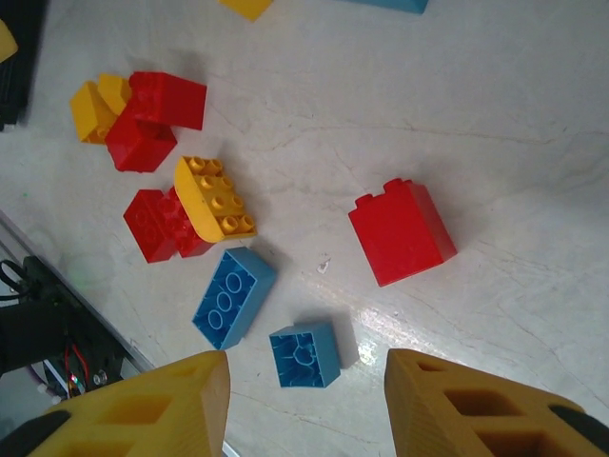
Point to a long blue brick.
<235, 298>

